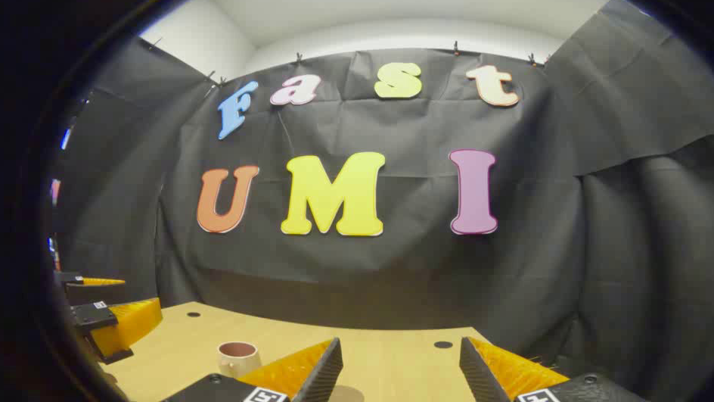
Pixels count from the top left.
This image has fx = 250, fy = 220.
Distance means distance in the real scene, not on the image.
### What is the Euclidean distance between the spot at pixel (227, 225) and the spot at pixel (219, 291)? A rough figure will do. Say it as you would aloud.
thirty centimetres

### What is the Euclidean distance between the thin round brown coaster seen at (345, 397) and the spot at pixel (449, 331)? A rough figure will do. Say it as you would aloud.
forty-five centimetres

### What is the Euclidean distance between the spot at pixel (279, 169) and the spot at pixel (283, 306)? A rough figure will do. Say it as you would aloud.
fifty-seven centimetres

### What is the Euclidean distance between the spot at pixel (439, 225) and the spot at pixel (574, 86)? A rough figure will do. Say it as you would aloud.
eighty-nine centimetres

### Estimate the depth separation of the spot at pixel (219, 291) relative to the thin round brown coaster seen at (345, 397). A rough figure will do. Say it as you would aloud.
fifty-one centimetres

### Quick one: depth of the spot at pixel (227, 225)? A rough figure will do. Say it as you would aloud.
eighty-seven centimetres

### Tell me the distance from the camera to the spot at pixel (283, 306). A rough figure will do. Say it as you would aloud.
seventy-five centimetres

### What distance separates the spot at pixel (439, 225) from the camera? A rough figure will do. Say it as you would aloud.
sixty-eight centimetres

